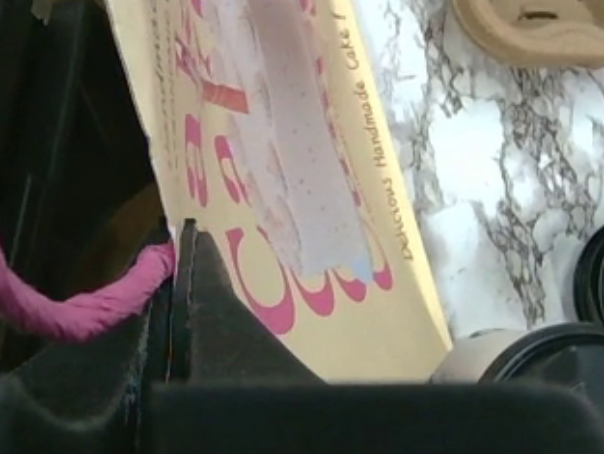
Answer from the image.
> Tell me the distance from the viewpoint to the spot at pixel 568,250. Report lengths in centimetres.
43.3 cm.
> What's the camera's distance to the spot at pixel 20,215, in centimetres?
15.5 cm.
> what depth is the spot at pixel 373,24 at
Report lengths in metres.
0.423 m.
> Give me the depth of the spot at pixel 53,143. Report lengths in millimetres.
164 mm.
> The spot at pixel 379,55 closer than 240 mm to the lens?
No.
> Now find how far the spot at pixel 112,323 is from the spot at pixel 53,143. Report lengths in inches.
3.2 in.
